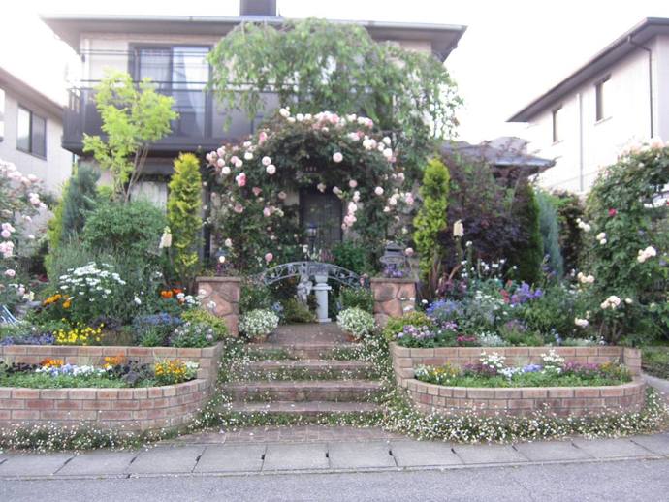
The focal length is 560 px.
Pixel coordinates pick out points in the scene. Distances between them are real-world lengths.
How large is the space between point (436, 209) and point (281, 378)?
322 cm

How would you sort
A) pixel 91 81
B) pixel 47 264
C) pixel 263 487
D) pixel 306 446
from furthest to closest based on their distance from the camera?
1. pixel 91 81
2. pixel 47 264
3. pixel 306 446
4. pixel 263 487

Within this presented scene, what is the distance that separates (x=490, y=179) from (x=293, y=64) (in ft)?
13.3

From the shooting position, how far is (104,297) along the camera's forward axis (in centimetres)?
663

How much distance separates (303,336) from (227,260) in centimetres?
172

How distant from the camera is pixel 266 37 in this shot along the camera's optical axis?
9805 millimetres

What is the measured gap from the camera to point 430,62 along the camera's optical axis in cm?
1045

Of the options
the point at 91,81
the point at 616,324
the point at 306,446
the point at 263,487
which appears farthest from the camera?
the point at 91,81

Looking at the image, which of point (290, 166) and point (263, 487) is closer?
point (263, 487)

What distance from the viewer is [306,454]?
480 cm

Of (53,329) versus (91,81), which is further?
(91,81)

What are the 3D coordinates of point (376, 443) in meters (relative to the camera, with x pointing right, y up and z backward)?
(0.38, -1.74, -5.07)

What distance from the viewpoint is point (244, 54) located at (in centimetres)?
976

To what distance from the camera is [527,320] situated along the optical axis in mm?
6848

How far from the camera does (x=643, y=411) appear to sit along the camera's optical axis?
222 inches

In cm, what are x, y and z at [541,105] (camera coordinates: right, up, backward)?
(686, 483, -1856)

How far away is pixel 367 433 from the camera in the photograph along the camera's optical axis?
5.34m

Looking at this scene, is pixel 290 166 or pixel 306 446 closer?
pixel 306 446

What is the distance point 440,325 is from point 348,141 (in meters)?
3.29

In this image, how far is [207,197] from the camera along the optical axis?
38.9 feet

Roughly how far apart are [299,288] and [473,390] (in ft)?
14.2

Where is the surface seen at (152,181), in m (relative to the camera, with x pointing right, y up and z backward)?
(-4.02, 1.53, -12.40)

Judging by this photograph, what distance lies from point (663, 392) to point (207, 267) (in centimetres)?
620
